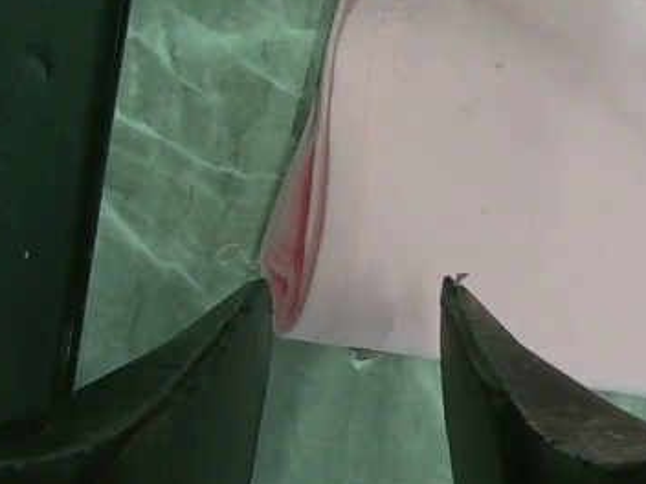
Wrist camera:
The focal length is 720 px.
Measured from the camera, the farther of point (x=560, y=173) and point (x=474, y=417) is point (x=560, y=173).
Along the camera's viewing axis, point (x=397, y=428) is 0.211 metres out.
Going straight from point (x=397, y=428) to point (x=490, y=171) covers 0.079 metres.
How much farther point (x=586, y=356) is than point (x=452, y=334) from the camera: 0.098 metres.
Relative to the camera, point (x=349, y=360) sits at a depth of 0.199 metres.
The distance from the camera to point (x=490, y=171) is 0.194 metres.
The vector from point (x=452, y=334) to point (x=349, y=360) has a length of 0.077 metres.
